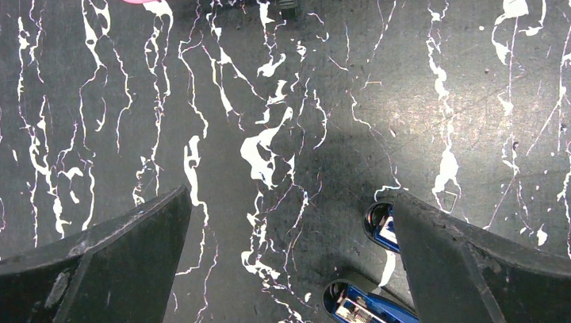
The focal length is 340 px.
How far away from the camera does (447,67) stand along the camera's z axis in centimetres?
21.2

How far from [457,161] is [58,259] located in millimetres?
211

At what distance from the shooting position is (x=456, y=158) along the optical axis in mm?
214

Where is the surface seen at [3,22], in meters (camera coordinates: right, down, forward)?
(-0.240, -0.118, 0.292)

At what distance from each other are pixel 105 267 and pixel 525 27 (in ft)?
0.807

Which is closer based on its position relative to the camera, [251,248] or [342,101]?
[342,101]

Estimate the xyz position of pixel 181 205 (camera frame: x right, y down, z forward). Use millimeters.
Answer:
(-42, 18, 141)

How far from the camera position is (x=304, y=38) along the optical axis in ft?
0.762

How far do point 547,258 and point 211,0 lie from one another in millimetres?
247

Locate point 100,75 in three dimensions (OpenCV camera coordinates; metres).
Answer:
(-0.147, -0.068, 0.273)

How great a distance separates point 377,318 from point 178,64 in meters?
0.221

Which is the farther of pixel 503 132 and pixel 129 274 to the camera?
pixel 503 132

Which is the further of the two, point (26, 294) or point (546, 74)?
point (546, 74)

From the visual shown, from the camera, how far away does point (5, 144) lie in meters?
0.300

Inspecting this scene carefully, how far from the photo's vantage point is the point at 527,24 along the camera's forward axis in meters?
0.199

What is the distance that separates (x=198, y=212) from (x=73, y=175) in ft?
0.380

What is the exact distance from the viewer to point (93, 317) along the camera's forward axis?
0.082 metres

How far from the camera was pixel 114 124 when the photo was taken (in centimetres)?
27.3

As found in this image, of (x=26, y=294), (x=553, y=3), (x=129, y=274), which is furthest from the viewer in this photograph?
(x=553, y=3)

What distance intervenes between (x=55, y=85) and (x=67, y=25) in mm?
49

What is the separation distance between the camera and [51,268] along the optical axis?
69 mm

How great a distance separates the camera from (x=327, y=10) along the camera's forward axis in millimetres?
227

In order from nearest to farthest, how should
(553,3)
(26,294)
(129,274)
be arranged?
(26,294)
(129,274)
(553,3)
